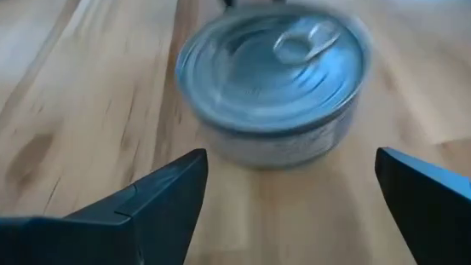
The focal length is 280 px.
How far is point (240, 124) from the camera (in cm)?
10.6
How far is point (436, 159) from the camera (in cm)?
12.6
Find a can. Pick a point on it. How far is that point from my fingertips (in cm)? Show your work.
Where the fingertips would meet: at (296, 160), depth: about 10.9 cm
Can: at (272, 66), depth: about 12.2 cm
Forward = object depth - fingertip depth = 12.2 - 10.9 = 1.3 cm
Right of the fingertips: about -0.9 cm
Down from the fingertips: about -3.9 cm
Straight-line distance = sqrt(forward^2 + right^2 + down^2) = sqrt(1.3^2 + (-0.9)^2 + (-3.9)^2) = 4.2 cm
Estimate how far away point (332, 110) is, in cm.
10.8
